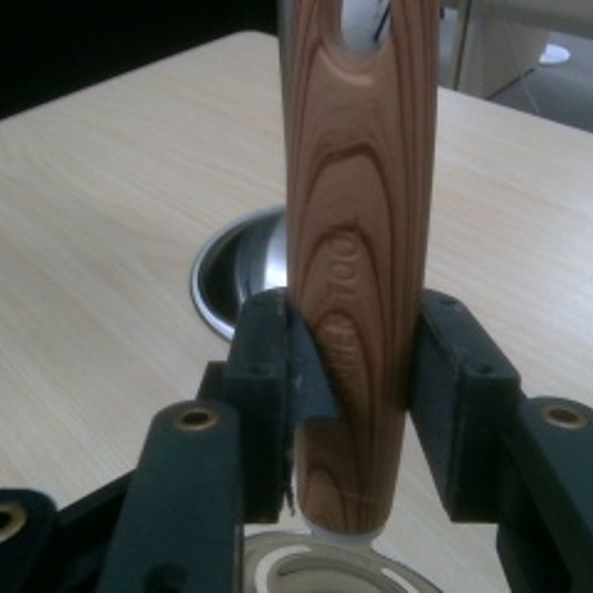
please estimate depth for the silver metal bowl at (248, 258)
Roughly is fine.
roughly 36 cm

